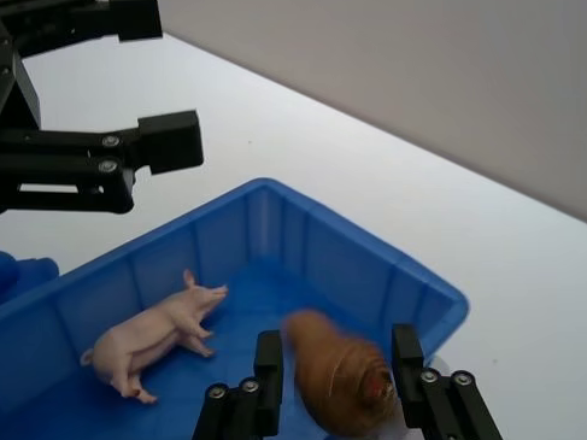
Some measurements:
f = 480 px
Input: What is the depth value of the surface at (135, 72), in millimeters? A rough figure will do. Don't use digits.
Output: Six hundred fifty-two millimetres.
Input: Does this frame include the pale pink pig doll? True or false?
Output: True.
